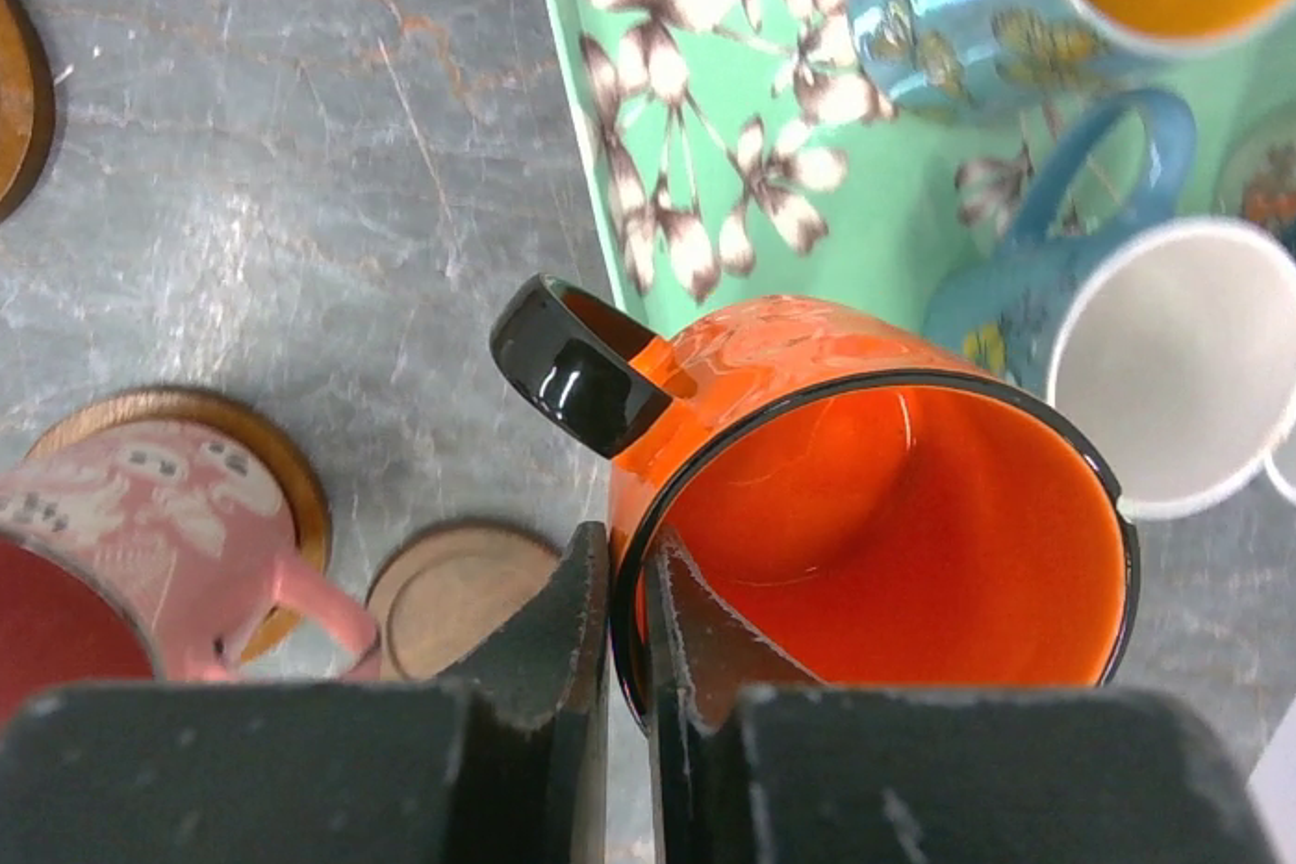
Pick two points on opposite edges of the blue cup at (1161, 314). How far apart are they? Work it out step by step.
True size ≈ 10.8 cm
Edges: (1027, 195), (1289, 427)
Size in pixels = √((1289 − 1027)² + (427 − 195)²) = 350 px
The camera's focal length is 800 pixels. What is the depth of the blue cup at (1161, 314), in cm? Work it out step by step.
Depth = focal length × true size / size in pixels = 800 × 10.8 / 350 = 24.7 cm
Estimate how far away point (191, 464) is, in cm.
24.3
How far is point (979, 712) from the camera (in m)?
0.033
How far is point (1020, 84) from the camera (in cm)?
22.7
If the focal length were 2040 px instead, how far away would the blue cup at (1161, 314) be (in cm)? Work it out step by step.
Depth = focal length × true size / size in pixels = 2040 × 10.8 / 350 = 62.9 cm
